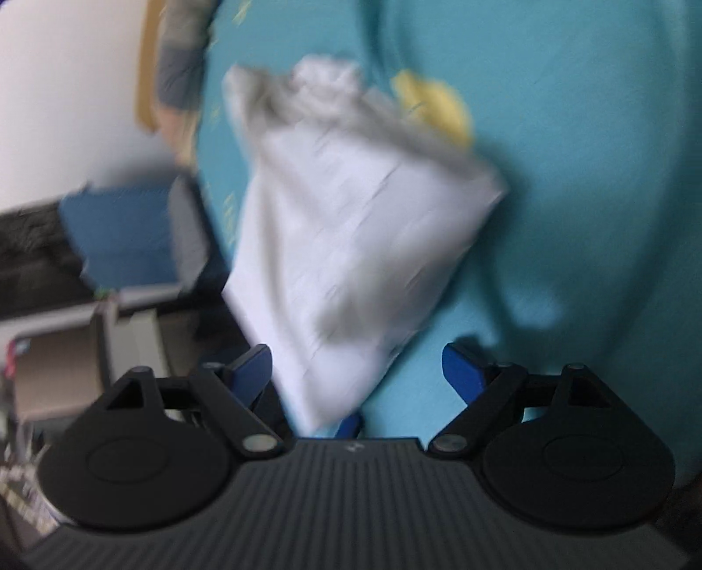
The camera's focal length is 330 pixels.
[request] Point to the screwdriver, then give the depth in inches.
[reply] No screwdriver visible.
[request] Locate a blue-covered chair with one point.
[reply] <127, 236>
